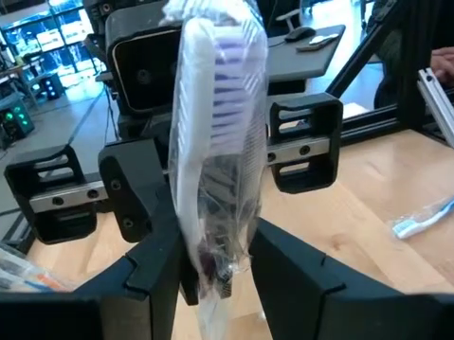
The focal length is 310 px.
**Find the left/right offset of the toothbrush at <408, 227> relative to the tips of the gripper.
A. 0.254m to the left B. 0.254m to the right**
B

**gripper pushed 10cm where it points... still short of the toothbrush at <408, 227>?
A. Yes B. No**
A

